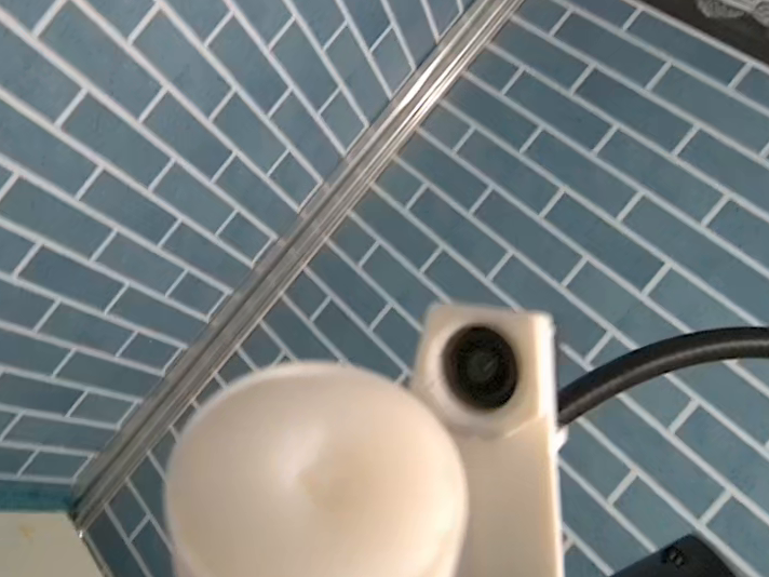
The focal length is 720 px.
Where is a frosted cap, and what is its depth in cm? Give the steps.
Location: (319, 482)
Edge pixels: (168, 523), (460, 462)
Apparent span = sqrt((460 - 168)^2 + (523 - 462)^2) = 298 px
True span: about 2.4 cm
Depth = focal length * true span / apparent span = 720 * 2.4 / 298 = 5.8 cm
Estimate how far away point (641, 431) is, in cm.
67.0
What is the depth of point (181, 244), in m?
0.74
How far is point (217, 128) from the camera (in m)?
0.68
